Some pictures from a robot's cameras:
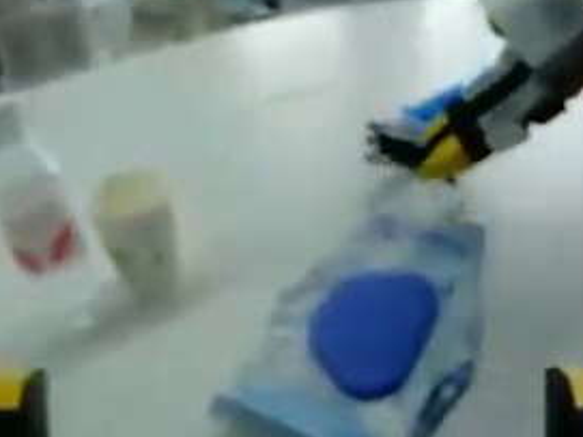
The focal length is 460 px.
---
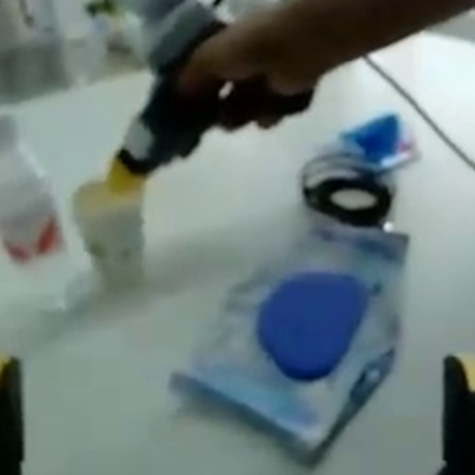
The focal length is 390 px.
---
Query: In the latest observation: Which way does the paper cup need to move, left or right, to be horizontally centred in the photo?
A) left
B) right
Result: B
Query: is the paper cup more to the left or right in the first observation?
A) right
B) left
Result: B
